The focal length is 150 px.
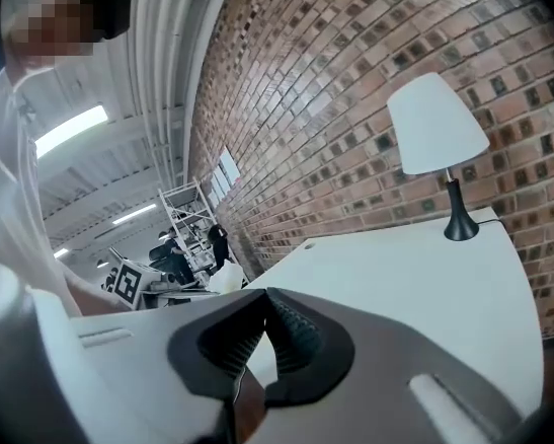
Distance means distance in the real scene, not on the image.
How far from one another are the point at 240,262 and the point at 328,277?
211.0 centimetres

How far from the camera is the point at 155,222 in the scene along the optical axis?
3.722 meters

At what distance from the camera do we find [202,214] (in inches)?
95.03

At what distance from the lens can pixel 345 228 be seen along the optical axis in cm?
68.0

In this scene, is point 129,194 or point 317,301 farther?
point 129,194

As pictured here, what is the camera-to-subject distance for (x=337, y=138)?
0.520 metres

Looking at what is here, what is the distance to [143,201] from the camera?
11.434 ft

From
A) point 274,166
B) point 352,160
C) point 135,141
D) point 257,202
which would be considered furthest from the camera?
point 135,141

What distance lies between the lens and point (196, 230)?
2406 millimetres

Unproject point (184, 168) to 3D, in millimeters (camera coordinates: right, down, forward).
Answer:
(-2044, -1179, 2933)

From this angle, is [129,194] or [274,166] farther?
[129,194]

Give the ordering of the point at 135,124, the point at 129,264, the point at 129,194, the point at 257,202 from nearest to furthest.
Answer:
the point at 129,264 < the point at 257,202 < the point at 135,124 < the point at 129,194

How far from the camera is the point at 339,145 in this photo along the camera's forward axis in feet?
1.734

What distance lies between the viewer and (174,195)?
7.303 ft

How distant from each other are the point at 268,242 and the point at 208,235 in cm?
60.2

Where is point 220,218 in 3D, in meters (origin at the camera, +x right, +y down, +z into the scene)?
(-0.844, -0.049, 2.179)

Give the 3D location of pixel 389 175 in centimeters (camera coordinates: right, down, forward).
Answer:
(38.3, -15.1, 44.7)

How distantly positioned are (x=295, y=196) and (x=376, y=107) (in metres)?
0.558

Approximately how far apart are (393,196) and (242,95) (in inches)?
37.92

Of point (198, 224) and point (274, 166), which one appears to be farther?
point (198, 224)

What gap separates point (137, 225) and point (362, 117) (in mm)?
5231

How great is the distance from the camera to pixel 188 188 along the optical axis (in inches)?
89.82

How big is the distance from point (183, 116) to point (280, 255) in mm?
2455
